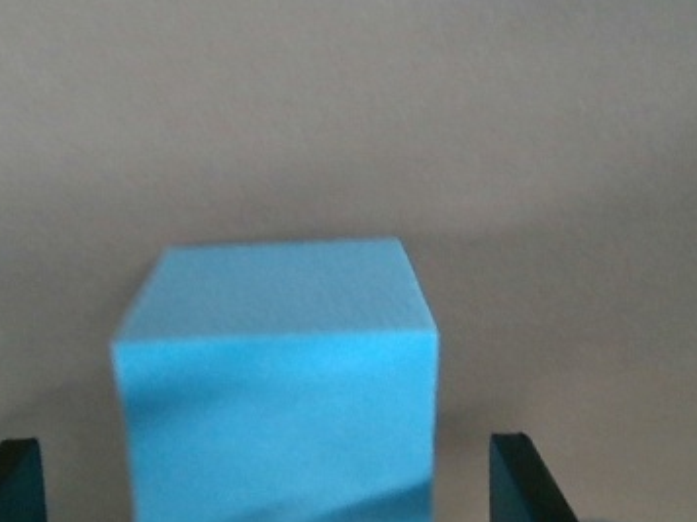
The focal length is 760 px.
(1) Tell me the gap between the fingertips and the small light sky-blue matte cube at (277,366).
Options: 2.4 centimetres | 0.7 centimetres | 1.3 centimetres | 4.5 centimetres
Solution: 4.5 centimetres
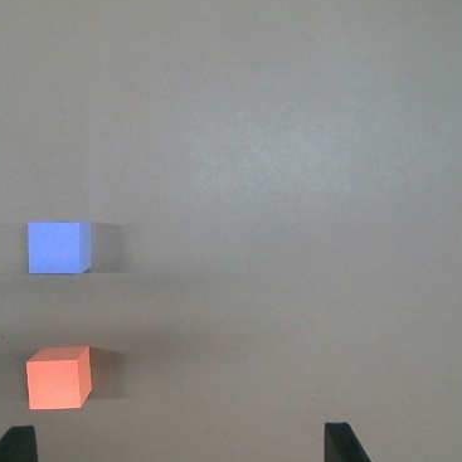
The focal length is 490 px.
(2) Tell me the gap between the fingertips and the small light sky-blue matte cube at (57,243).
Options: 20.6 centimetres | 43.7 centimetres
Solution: 43.7 centimetres
